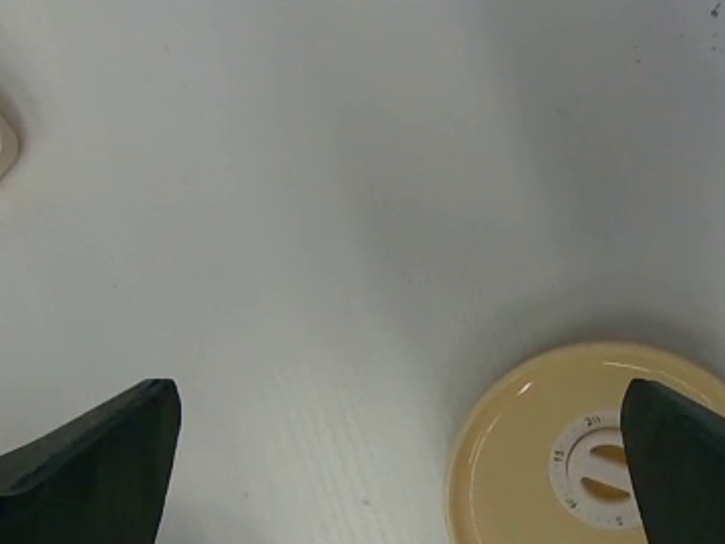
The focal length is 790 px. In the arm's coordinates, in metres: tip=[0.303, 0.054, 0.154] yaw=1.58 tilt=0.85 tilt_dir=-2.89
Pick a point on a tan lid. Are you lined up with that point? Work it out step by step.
Tan lid: at (544, 518)
Where the gripper would land if lowered vertically: (504, 328)
Offset right in the image ≈ 0.015 m
Offset up in the image ≈ -0.067 m
Image right, in the arm's axes = (cos(yaw), sin(yaw)) = (cos(1.58), sin(1.58)) = (-0.009, 1.000)
Image up, in the arm's axes = (-sin(yaw), cos(yaw)) = (-1.000, -0.009)
Move = offset right × image right + offset up × image up = 0.015 × (-0.009, 1.000) + (-0.067) × (-1.000, -0.009) = (0.067, 0.016) m
Target = tip + move = (0.303, 0.054) + (0.067, 0.016) = (0.370, 0.070) m
Length of the move = √(0.067² + 0.016²) = 0.069 m
Lined up (within 0.02 m)? 0.069 ≥ 0.02, so no
